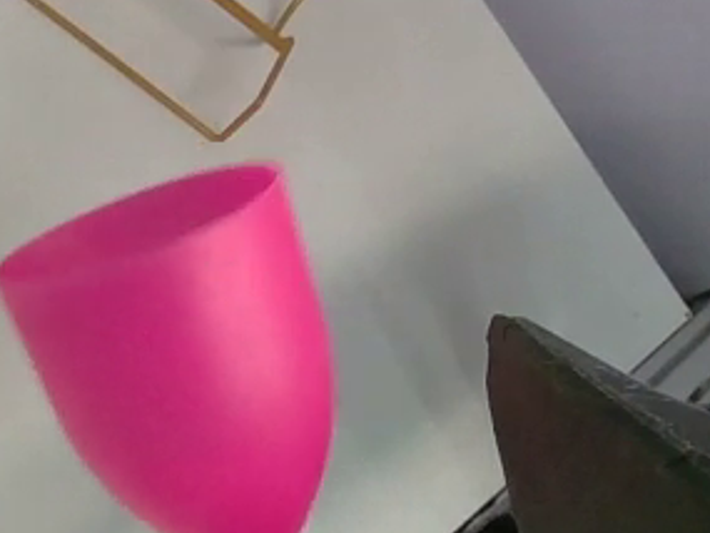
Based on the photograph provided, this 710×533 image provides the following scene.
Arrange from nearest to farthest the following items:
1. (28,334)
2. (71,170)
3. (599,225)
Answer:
(28,334), (71,170), (599,225)

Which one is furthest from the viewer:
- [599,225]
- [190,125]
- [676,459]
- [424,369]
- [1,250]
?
[599,225]

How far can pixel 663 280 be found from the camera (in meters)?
0.850

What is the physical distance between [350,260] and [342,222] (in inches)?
1.04

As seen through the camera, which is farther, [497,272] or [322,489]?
[497,272]

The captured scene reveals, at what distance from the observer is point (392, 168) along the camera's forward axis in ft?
2.265

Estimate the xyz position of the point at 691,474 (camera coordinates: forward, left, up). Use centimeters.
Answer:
(9.3, -3.0, -1.9)

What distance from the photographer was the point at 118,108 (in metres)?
0.555

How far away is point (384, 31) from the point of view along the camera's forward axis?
29.65 inches

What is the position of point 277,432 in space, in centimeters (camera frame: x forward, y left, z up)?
(24.2, 2.0, -4.1)

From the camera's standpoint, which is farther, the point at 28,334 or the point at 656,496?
the point at 28,334

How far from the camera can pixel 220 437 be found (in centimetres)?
23.3

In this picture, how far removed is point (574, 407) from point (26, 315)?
153 millimetres

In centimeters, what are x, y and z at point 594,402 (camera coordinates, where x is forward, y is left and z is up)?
(11.5, -2.6, -1.5)

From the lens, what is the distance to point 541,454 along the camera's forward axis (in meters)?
0.131

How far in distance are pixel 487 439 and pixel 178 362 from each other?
438 mm

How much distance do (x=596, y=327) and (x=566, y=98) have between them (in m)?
0.248

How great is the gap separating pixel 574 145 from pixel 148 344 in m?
0.682

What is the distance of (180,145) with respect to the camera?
0.574 meters

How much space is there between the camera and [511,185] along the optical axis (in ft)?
2.530

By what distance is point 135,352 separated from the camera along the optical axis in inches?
8.78

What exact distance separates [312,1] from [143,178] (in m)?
0.238

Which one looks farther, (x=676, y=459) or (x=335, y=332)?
(x=335, y=332)
